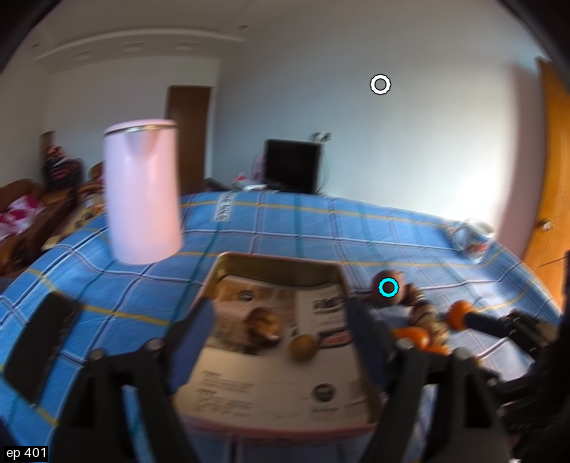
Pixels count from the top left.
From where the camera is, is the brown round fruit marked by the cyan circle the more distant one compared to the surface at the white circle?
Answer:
no
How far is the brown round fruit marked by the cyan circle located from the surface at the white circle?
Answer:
roughly 62.4 inches
